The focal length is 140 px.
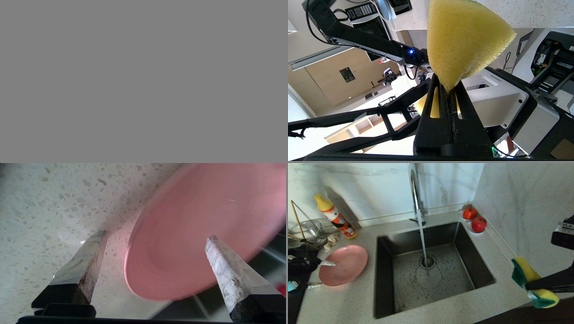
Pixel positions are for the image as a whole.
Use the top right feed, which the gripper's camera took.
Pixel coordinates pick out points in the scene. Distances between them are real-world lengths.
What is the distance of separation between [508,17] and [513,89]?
191 millimetres

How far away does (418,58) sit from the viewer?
64.0 centimetres

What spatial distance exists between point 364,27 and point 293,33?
2.726ft

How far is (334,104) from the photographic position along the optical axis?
13.149 ft

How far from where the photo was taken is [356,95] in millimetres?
4244

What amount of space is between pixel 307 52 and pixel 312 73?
252.0 centimetres

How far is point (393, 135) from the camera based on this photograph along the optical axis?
0.840 ft

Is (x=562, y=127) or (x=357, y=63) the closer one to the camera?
(x=562, y=127)

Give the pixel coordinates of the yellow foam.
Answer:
[464,42]

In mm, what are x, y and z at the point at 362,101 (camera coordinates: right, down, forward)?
(-1902, 563, 3855)

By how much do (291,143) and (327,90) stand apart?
160.0cm

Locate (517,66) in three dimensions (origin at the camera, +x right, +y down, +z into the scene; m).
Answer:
(0.657, -0.106, 1.089)

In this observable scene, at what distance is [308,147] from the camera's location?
286.4 centimetres

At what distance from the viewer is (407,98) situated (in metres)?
0.330

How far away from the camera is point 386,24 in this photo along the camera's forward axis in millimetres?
1473

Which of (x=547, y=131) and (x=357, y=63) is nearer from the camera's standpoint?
(x=547, y=131)

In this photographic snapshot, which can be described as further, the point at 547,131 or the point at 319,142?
the point at 319,142

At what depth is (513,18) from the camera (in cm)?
30.0
